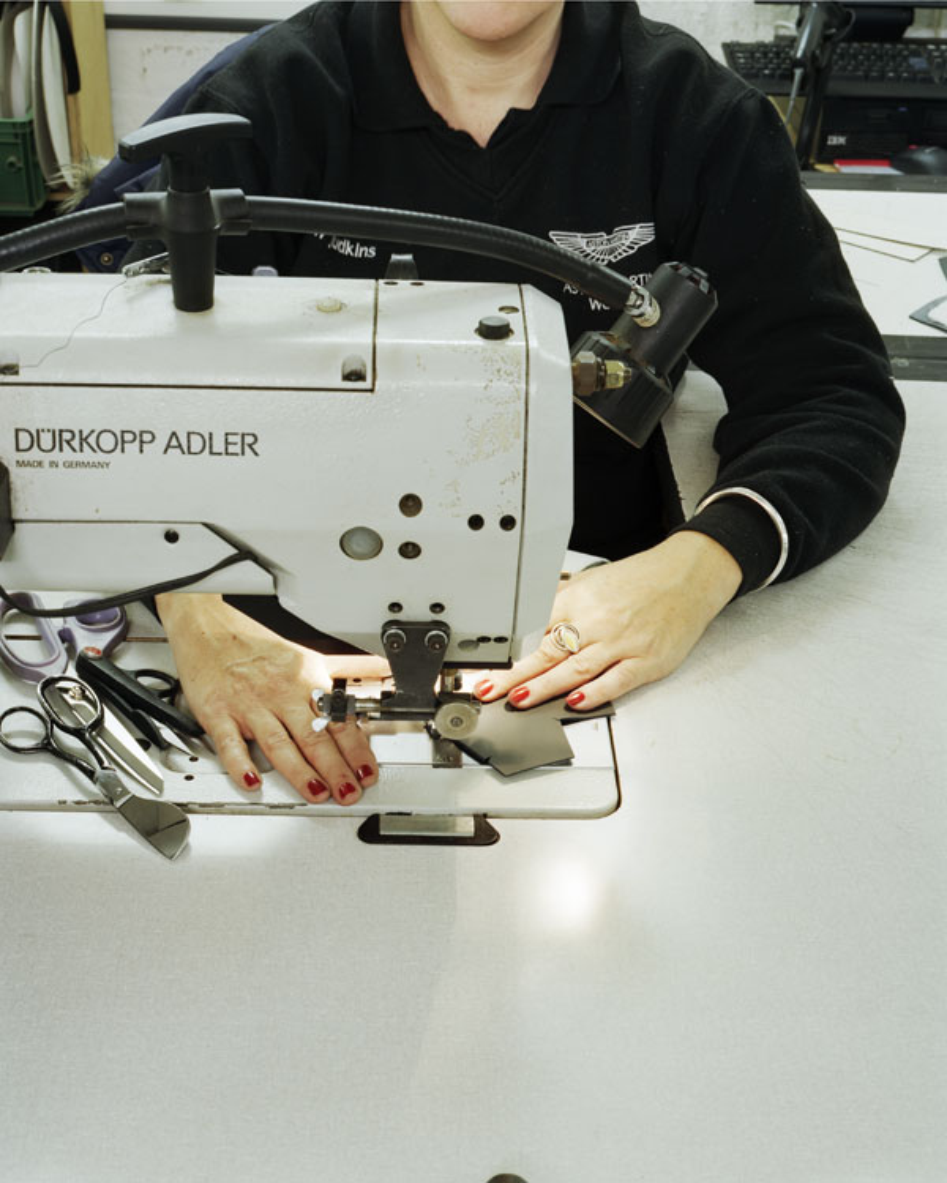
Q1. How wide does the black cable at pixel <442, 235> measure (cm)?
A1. 1.7 cm

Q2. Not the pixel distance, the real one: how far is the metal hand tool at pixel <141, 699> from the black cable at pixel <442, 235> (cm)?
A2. 39.9 cm

